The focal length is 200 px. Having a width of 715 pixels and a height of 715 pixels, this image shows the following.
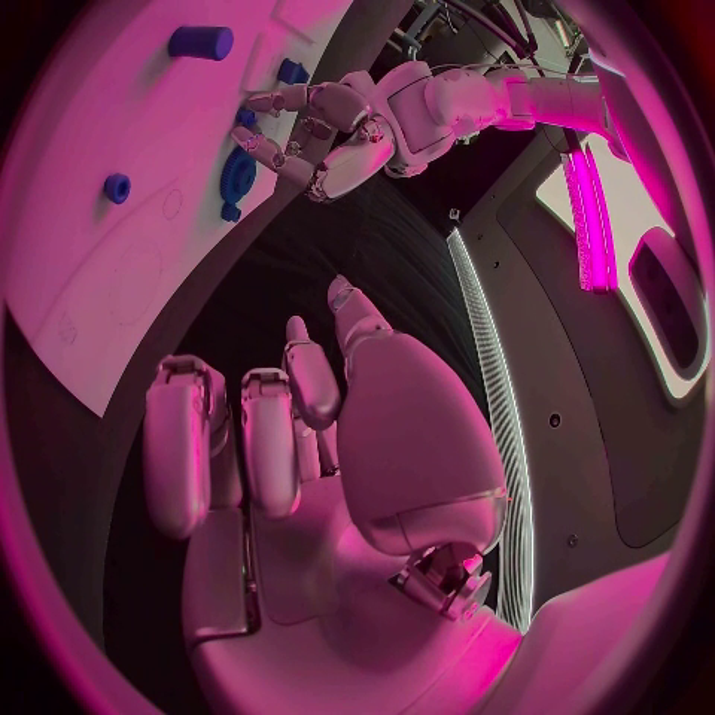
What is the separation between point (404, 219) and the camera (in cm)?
200.9

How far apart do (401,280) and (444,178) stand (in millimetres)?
2057

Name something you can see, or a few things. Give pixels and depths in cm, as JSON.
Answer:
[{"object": "gear", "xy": [239, 167], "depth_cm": 17.1}]

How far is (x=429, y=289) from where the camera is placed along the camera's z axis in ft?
5.428

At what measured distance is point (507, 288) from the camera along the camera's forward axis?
162.9cm

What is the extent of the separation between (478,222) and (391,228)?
163.6 cm

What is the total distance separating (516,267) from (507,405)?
1148 millimetres

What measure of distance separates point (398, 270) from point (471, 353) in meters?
0.976

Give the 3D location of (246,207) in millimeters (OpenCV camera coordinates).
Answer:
(-180, -203, 276)

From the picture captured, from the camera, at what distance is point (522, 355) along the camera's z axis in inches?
52.20

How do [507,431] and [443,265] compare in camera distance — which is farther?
[443,265]

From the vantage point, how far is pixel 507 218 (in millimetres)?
1770

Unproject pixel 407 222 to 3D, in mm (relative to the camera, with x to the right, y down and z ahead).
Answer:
(615, -1206, 2010)

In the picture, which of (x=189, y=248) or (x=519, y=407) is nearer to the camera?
(x=189, y=248)

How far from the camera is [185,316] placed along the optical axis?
239 millimetres

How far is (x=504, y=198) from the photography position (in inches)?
72.86

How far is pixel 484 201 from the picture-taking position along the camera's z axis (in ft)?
7.205

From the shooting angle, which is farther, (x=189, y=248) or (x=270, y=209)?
(x=270, y=209)
